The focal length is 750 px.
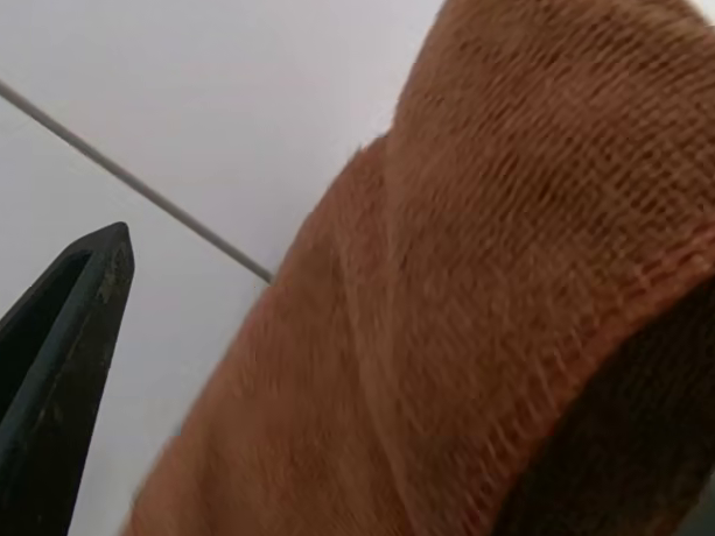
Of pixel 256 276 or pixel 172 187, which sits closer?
pixel 172 187

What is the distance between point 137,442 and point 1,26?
14.9 centimetres

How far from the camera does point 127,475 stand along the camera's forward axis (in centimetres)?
26.9

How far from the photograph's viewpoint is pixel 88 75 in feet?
0.828

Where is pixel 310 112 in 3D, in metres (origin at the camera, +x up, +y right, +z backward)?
(0.066, -0.020, -0.317)

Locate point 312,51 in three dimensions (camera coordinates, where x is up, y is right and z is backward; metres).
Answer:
(0.092, -0.020, -0.316)

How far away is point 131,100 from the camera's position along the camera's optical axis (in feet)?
0.864

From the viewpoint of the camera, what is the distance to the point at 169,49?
0.893ft

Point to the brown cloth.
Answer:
(517, 283)

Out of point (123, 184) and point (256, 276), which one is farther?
point (256, 276)

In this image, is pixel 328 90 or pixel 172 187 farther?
pixel 328 90

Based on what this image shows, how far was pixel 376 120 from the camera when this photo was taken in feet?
1.121

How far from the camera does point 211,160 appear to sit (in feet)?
0.942

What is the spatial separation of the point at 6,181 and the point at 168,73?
0.234 ft

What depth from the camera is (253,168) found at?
300 mm

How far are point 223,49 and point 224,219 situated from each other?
0.066 meters

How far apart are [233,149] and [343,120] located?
5.8 cm

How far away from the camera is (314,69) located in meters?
0.317
